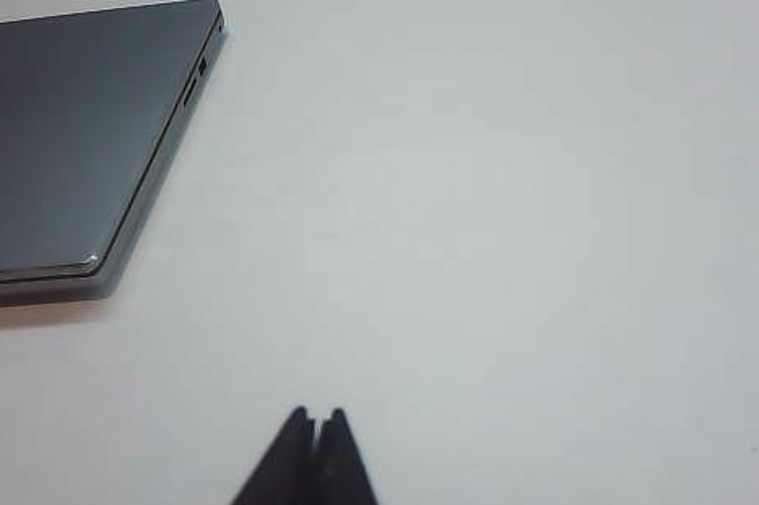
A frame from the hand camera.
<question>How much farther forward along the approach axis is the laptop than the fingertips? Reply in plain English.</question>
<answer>Roughly 24.4 centimetres ahead of the tips.</answer>
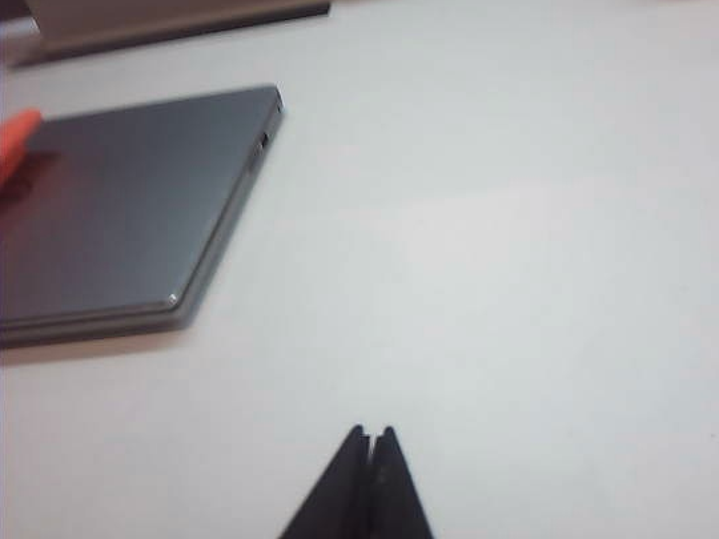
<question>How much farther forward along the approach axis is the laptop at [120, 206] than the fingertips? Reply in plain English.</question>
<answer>Roughly 23.9 centimetres ahead of the tips.</answer>
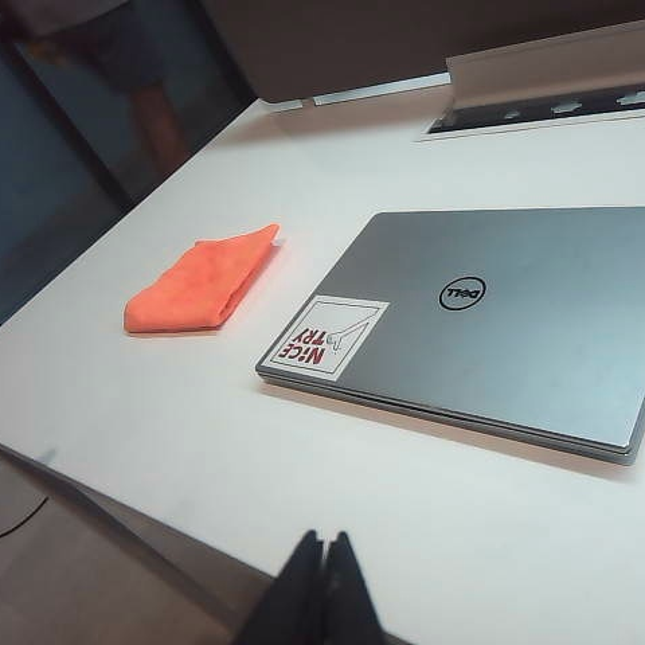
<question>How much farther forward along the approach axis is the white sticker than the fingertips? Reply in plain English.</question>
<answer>Roughly 38.7 centimetres ahead of the tips.</answer>
